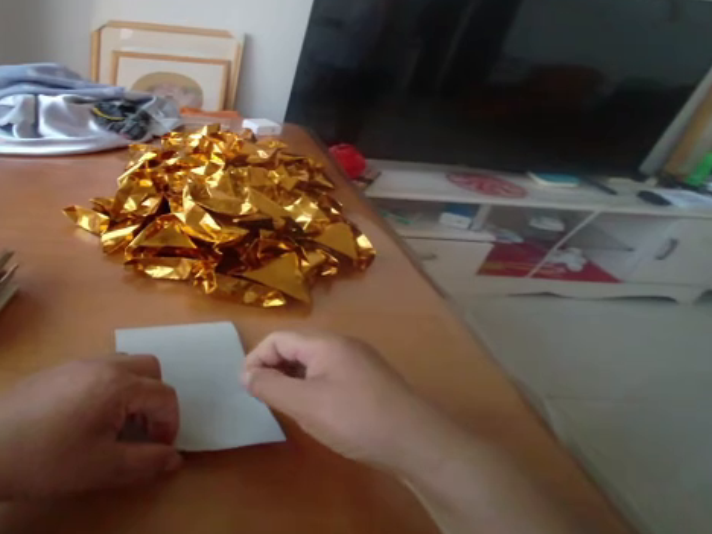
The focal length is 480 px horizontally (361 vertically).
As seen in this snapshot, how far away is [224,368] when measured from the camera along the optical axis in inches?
15.39

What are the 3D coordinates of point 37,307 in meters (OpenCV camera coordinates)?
(-0.299, 0.059, 0.427)

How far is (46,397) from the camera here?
0.260 m

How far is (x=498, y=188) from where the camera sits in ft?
5.707

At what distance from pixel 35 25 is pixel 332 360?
5.352 feet

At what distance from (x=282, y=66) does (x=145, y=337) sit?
50.68 inches

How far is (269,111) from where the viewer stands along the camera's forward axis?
1447 millimetres

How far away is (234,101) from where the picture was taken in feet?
4.849

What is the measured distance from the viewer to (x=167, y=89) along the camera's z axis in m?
1.371

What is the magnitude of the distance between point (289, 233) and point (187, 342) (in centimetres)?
22.4

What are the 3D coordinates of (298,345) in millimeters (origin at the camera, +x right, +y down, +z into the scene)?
(-40, 66, 341)

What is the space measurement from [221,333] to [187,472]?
137 millimetres

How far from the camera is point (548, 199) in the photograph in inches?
70.41

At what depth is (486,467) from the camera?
0.298 metres

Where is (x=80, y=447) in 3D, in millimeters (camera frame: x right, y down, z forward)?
(-142, 125, 257)

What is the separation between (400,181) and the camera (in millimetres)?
1624
